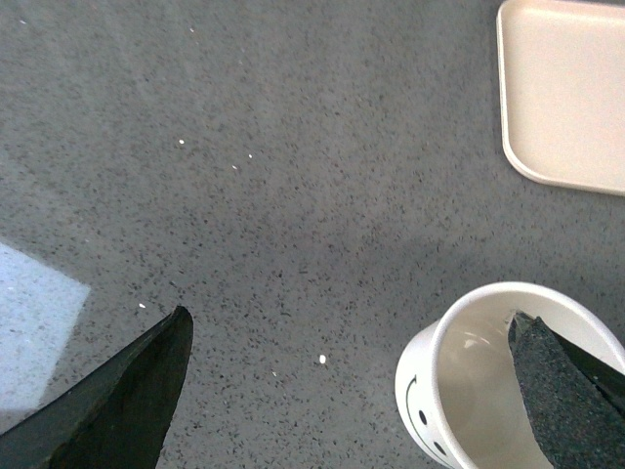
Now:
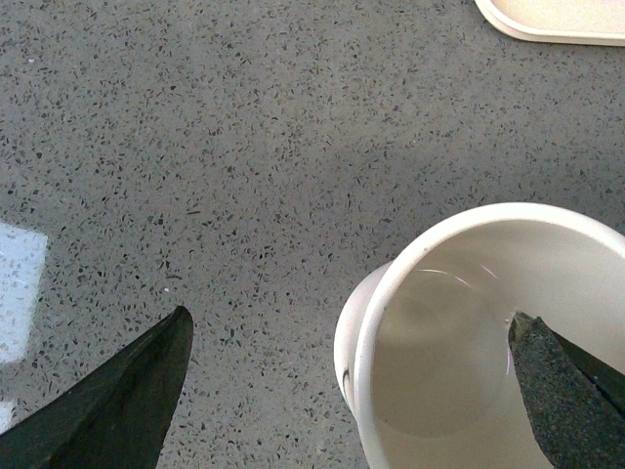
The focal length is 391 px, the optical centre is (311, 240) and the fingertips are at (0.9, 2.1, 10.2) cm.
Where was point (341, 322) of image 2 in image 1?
[401, 360]
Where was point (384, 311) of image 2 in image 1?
[439, 348]
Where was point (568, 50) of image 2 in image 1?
[572, 192]
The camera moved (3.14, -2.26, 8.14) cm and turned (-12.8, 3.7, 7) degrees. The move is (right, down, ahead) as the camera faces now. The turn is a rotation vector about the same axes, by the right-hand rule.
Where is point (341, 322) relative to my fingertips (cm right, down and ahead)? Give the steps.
Match in image 1: (401, 360)
Lens distortion: small
With the camera's turn undone = (401, 360) rotated by (12.8, -3.7, -7) degrees = (380, 259)
Shift in y = 259 − 322 = -63 px
Pixels from centre = 259 − 240 = 19 px
Depth = (focal length × move down − pixels from centre × move ahead) / shift = (391 × (-2.26) − 19 × 8.14) / (-63) = (-883.66 − 154.66) / (-63) = -1038.32 / (-63) = 16.5 cm
Right of the camera = (x − centre x) × depth / focal length = (341 − 311) × 16.5 / 391 = 1.3 cm
Down from the camera = (y − centre y) × depth / focal length = (322 − 240) × 16.5 / 391 = 3.5 cm
Offset = (right, down, depth) − fingertips = (1.3, 3.5, 16.5) − (0.9, 2.1, 10.2) = (0.4, 1.4, 6.3) cm
Between the fingers? no
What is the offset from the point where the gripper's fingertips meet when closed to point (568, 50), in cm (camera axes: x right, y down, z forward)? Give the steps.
Match in image 1: (572, 192)
Lens distortion: small
With the camera's turn undone = (572, 192) rotated by (12.8, -3.7, -7) degrees = (539, 72)
Shift in x = 539 − 568 = -29 px
Pixels from centre = 539 − 311 = 228 px
Depth = (focal length × move right − pixels from centre × move ahead) / shift = (391 × 3.14 − 228 × 8.14) / (-29) = (1227.74 − 1855.92) / (-29) = -628.18 / (-29) = 21.7 cm
Right of the camera ≈ 14.5 cm
Down from the camera ≈ -10.7 cm
Offset = (right, down, depth) − fingertips = (14.5, -10.7, 21.7) − (0.9, 2.1, 10.2) = (13.6, -12.8, 11.5) cm
Between the fingers? no
